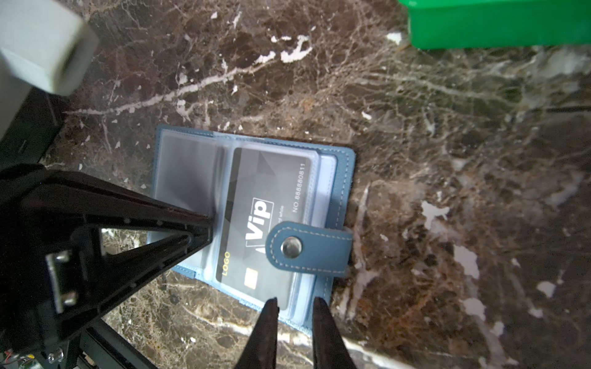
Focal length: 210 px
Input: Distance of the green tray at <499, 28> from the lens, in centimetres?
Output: Around 8.0 cm.
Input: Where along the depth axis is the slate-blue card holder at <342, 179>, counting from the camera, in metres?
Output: Around 0.114 m.
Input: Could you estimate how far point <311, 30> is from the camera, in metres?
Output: Around 0.128 m.
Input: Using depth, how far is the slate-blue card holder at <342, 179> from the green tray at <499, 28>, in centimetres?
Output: Around 8.2 cm.
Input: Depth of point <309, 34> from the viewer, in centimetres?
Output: Around 12.8 cm.
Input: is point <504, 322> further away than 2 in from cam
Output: Yep.
